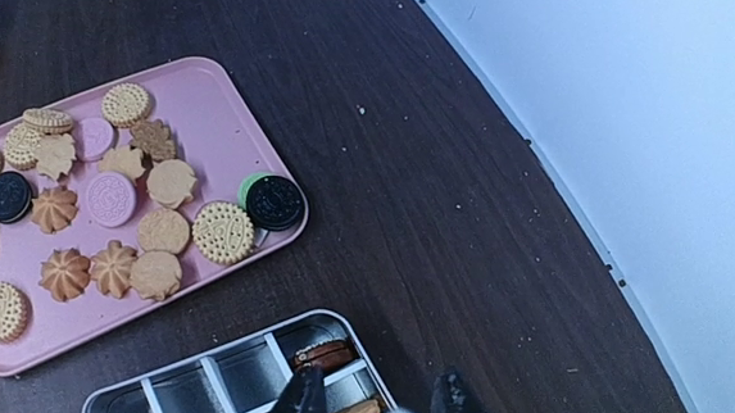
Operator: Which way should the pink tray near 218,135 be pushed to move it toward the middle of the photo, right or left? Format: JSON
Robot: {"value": "right"}
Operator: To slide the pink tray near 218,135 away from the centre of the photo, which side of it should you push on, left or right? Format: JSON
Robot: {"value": "right"}
